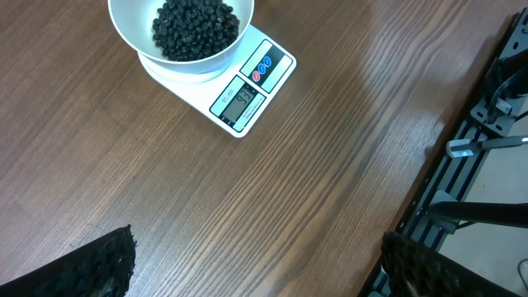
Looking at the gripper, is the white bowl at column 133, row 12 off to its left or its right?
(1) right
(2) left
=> (2)
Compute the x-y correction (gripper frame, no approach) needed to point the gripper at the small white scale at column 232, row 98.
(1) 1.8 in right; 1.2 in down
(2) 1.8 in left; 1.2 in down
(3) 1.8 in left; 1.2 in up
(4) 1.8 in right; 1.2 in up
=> (2)
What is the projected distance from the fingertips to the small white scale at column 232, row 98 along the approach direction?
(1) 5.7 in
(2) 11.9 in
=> (2)
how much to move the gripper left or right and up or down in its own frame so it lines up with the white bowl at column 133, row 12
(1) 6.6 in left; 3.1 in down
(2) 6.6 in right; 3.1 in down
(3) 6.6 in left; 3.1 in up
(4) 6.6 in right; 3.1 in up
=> (3)
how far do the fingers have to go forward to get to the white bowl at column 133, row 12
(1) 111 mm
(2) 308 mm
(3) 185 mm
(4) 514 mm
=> (2)
